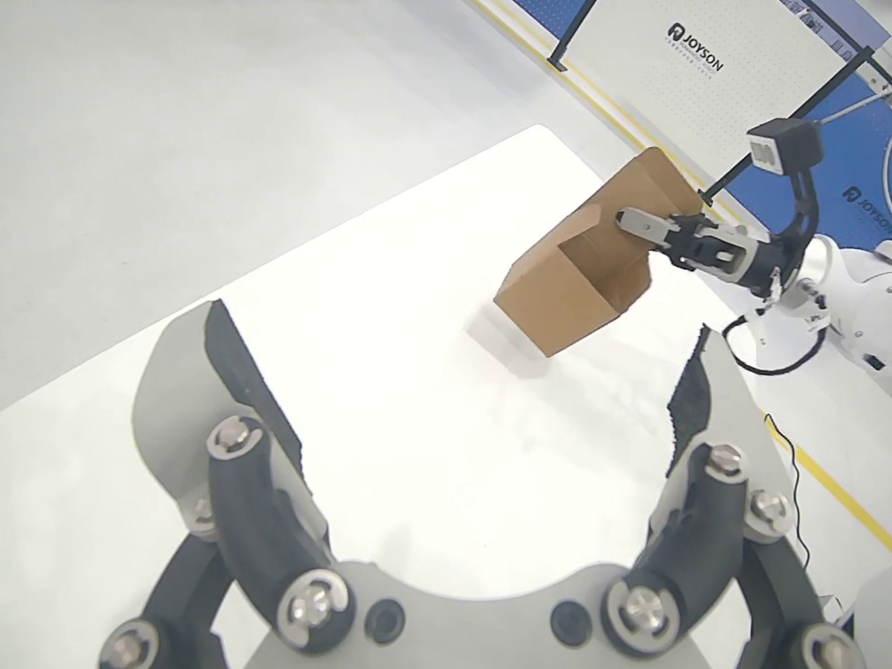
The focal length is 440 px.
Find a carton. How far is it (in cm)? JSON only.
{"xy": [563, 290], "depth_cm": 39.8}
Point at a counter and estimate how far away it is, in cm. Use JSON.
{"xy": [362, 409], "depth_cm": 34.5}
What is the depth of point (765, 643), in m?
0.066
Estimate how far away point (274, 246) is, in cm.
112.3
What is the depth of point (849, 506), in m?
1.828
